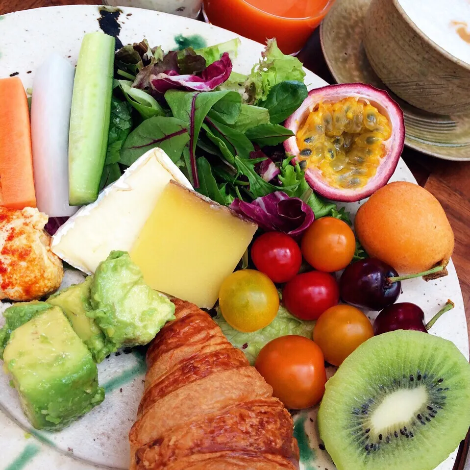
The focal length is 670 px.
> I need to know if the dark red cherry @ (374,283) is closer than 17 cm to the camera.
No
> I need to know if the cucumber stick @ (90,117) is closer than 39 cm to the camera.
Yes
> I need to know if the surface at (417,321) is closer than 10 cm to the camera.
No
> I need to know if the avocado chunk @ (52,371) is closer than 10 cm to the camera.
No
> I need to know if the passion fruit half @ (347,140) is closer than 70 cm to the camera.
Yes
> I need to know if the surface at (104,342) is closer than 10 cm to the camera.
No
